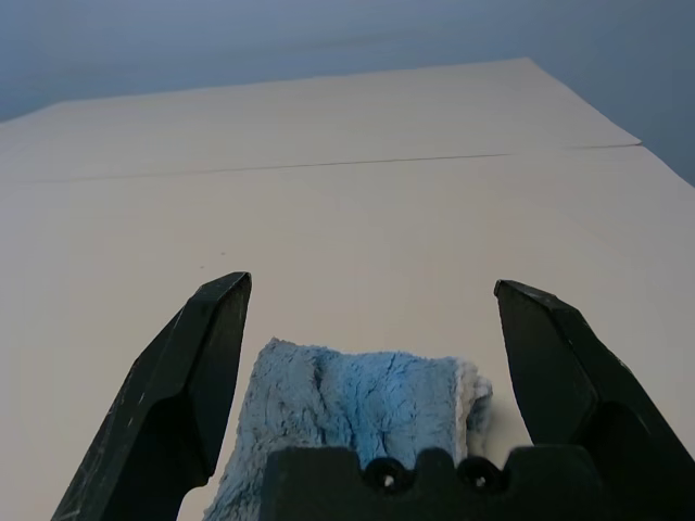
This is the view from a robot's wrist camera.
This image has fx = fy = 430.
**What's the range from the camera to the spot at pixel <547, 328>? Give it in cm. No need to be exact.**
10 cm.

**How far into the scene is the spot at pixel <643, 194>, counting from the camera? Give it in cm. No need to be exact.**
34 cm.

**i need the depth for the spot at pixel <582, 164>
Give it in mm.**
388 mm.

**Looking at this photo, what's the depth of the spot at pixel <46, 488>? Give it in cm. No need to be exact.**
19 cm.

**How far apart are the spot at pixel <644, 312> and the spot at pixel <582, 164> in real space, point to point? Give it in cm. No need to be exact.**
20 cm.

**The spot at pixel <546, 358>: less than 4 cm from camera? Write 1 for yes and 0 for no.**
0

